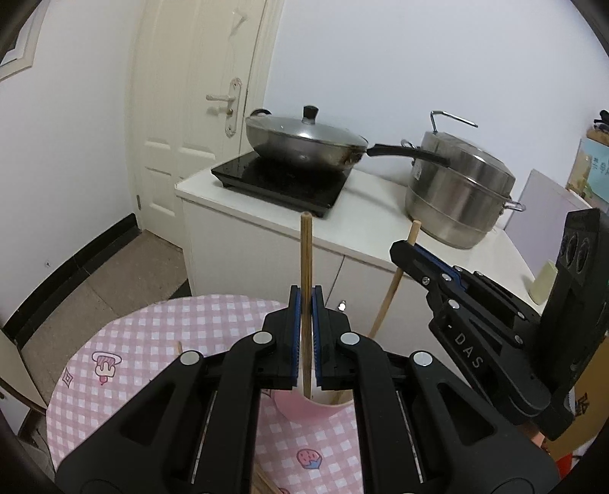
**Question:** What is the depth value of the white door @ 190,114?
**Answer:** around 888 mm

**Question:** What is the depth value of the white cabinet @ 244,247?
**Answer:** around 484 mm

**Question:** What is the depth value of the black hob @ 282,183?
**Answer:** around 487 mm

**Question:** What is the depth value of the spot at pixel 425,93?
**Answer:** around 607 mm

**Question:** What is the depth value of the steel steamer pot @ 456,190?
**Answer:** around 439 mm

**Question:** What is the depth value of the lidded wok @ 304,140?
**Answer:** around 443 mm

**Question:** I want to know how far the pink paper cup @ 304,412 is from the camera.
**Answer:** around 176 mm

